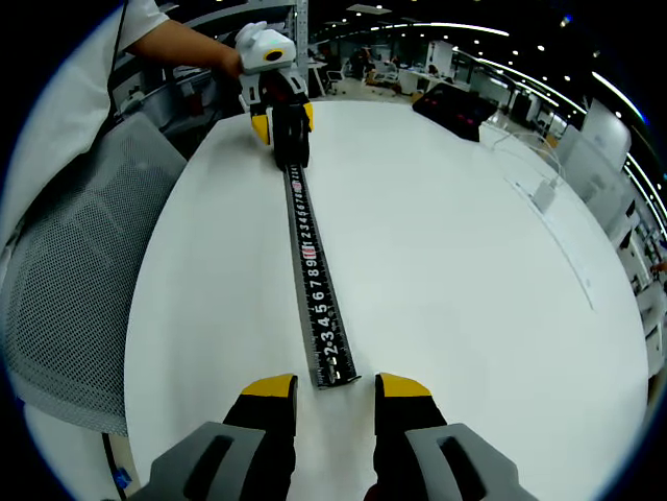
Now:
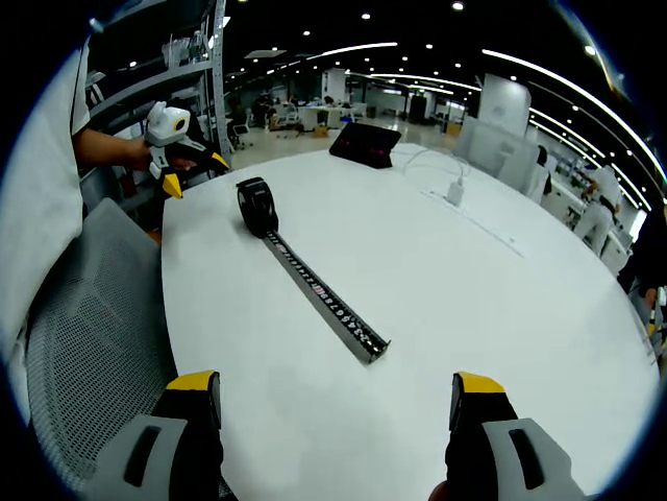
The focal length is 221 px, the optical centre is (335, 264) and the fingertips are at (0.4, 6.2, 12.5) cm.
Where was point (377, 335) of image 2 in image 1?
[349, 354]
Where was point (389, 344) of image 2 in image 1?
[360, 378]
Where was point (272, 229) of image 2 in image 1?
[299, 162]
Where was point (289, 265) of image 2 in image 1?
[293, 209]
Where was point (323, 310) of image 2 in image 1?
[301, 284]
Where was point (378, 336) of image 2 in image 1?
[350, 357]
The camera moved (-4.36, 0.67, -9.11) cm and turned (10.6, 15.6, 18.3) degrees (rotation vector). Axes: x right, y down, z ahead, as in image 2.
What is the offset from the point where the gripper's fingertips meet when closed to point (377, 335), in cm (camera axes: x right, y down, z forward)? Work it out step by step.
Same point in image 1: (349, 354)
Lens distortion: small
Without the rotation = (349, 354) rotated by (-10.6, -15.6, -18.3) degrees = (325, 406)
Parallax in y = 406 - 335 = 71 px
Pixels from centre = 406 - 264 = 142 px
Depth = (focal length * move down - pixels from centre * move ahead) / parallax = (221 * 0.67 - 142 * (-9.11)) / 71 = (148.07 - (-1293.62)) / 71 = 1441.69 / 71 = 20.3 cm
Right of the camera ≈ 4.0 cm
Down from the camera ≈ 6.8 cm
Offset = (right, down, depth) - fingertips = (4.0, 6.8, 20.3) - (0.4, 6.2, 12.5) = (3.6, 0.6, 7.8) cm
Between the fingers? no
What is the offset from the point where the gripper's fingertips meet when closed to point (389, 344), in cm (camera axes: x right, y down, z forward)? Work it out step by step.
Same point in image 1: (360, 378)
Lens distortion: small
Without the rotation = (360, 378) rotated by (-10.6, -15.6, -18.3) degrees = (345, 427)
Parallax in y = 427 - 344 = 83 px
Pixels from centre = 427 - 264 = 163 px
Depth = (focal length * move down - pixels from centre * move ahead) / parallax = (221 * 0.67 - 163 * (-9.11)) / 83 = (148.07 - (-1484.93)) / 83 = 1633 / 83 = 19.7 cm
Right of the camera ≈ 5.1 cm
Down from the camera ≈ 7.6 cm
Offset = (right, down, depth) - fingertips = (5.1, 7.6, 19.7) - (0.4, 6.2, 12.5) = (4.7, 1.4, 7.2) cm
Between the fingers? no
